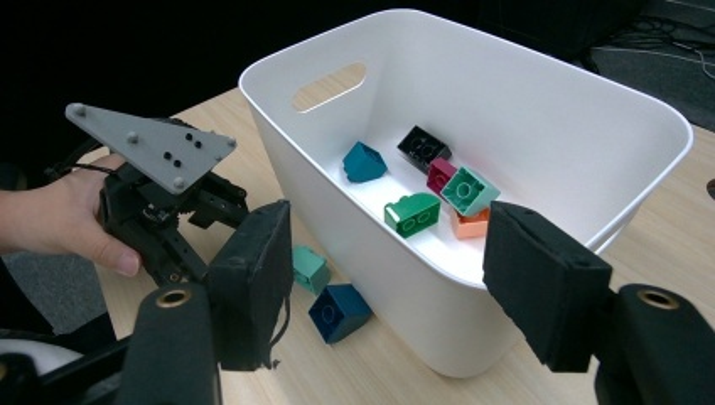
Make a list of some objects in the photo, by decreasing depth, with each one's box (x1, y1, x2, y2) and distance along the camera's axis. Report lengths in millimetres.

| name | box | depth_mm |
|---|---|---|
| teal blue block | [342, 142, 388, 182] | 373 |
| teal green block | [440, 167, 501, 216] | 322 |
| orange block | [450, 208, 489, 240] | 318 |
| teal green block | [384, 192, 440, 238] | 316 |
| teal green block | [292, 246, 331, 295] | 296 |
| dark blue block | [309, 284, 373, 344] | 278 |
| white plastic bin | [239, 10, 693, 378] | 268 |

